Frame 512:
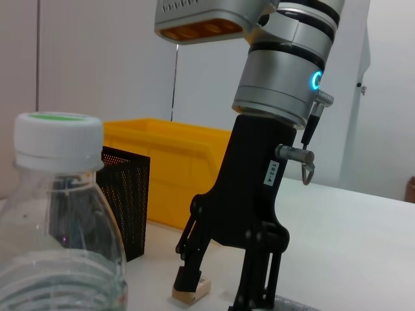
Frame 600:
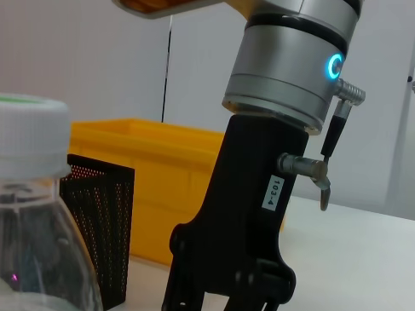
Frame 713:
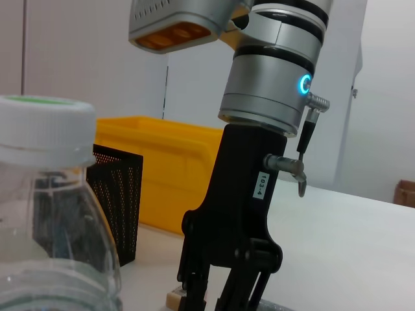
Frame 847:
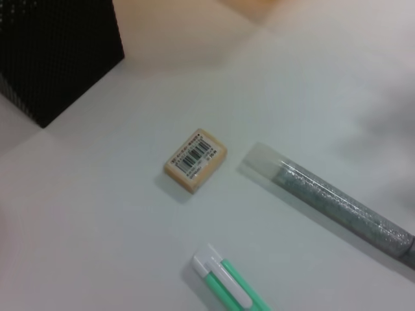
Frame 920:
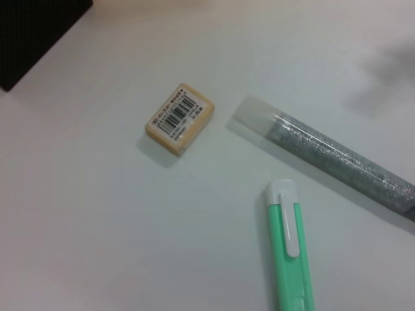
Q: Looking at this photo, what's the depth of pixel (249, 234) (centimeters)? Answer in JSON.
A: {"result_cm": 20.0}
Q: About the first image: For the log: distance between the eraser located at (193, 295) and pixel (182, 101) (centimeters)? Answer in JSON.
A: {"result_cm": 64.9}
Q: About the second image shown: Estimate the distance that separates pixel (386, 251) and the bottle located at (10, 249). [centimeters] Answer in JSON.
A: {"result_cm": 56.1}
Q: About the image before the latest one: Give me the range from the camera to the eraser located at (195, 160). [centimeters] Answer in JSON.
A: {"result_cm": 22.5}
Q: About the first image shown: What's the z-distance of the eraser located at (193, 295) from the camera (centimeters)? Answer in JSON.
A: {"result_cm": 34.9}
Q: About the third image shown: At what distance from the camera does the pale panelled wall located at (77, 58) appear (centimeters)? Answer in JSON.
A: {"result_cm": 64.1}
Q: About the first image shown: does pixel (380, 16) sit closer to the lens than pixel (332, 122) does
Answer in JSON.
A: {"result": false}
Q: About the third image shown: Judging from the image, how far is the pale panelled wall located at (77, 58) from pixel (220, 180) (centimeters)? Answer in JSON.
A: {"result_cm": 45.0}
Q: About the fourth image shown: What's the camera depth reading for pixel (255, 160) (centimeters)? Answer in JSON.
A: {"result_cm": 24.1}
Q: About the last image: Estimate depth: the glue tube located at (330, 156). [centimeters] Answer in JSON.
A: {"result_cm": 20.3}
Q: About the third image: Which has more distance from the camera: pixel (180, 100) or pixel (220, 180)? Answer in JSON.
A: {"result": "pixel (180, 100)"}
